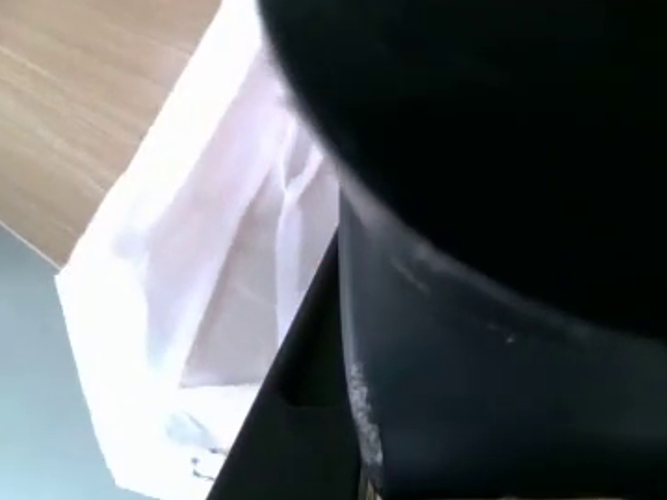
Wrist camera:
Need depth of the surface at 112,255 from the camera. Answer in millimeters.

Depth: 392 mm.

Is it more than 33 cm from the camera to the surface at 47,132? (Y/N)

Y

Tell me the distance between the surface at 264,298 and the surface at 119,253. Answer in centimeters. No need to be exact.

Estimated: 9 cm.

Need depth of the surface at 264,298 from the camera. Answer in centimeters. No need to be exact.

Maybe 41 cm.

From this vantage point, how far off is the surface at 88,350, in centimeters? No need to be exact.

The camera is 34 cm from the surface at 88,350.

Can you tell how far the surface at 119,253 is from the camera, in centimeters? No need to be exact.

Depth: 40 cm.

